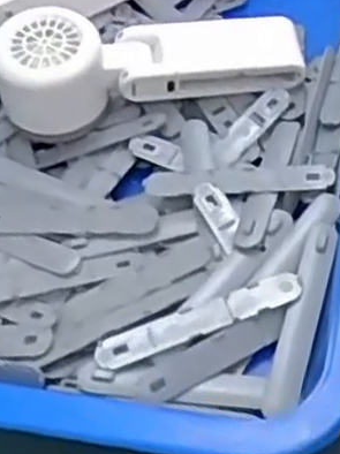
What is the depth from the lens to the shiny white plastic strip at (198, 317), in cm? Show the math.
Opposite edges: (95, 362), (300, 282)
Actual size across the view ≈ 9.9 cm
Size in the image = √((300 - 95)² + (362 - 282)²) = 220 px
Focal length ≈ 820 px
Depth = focal length × actual size / size in the image = 820 × 9.9 / 220 = 36.9 cm
